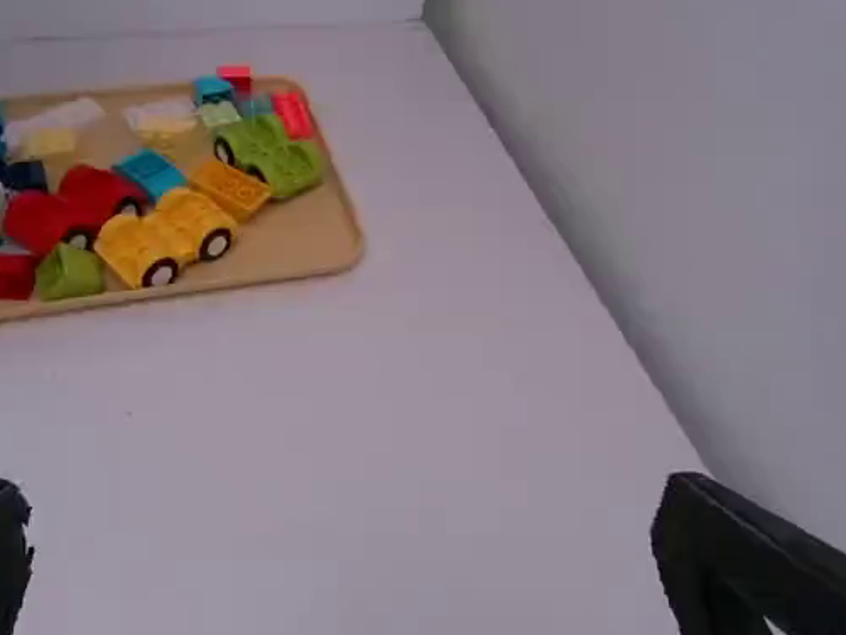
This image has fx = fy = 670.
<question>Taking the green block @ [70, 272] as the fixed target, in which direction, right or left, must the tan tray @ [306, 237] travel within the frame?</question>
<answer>left</answer>
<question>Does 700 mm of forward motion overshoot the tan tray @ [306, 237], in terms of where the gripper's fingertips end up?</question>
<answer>yes</answer>
